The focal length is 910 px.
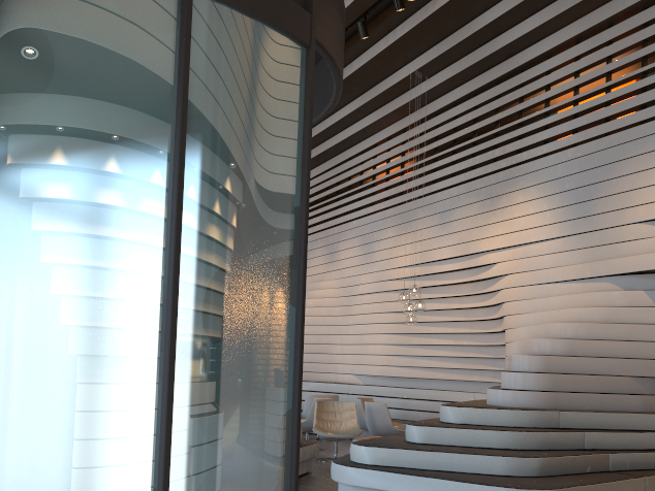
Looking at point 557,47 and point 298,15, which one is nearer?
point 298,15

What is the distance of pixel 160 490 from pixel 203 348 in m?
0.44

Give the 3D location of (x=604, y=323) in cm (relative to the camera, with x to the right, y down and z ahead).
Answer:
(291, 82, 962)

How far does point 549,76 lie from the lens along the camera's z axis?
11.6 meters

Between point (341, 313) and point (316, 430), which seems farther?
point (341, 313)

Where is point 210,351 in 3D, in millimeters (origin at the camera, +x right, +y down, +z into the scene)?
(-356, 321, 2739)

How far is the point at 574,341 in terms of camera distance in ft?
30.8

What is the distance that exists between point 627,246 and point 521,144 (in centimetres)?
257

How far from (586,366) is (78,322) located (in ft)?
24.8

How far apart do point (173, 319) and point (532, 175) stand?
9.56 meters

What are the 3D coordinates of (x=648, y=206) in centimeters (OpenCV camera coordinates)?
(332, -39, 958)

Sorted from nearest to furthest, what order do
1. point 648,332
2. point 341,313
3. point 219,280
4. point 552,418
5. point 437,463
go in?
point 219,280
point 437,463
point 552,418
point 648,332
point 341,313

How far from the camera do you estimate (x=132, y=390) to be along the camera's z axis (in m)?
2.54

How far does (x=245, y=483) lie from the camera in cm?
283

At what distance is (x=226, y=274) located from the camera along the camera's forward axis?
2815 millimetres

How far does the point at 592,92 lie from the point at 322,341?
807cm

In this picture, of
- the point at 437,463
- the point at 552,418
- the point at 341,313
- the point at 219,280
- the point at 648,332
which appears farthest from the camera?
the point at 341,313

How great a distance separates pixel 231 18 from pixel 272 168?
1.61ft

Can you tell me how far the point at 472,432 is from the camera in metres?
8.26

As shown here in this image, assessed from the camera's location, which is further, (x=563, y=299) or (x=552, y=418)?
(x=563, y=299)

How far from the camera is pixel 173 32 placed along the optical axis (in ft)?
8.93

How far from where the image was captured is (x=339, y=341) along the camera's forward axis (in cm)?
1695

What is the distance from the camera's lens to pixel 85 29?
255 centimetres
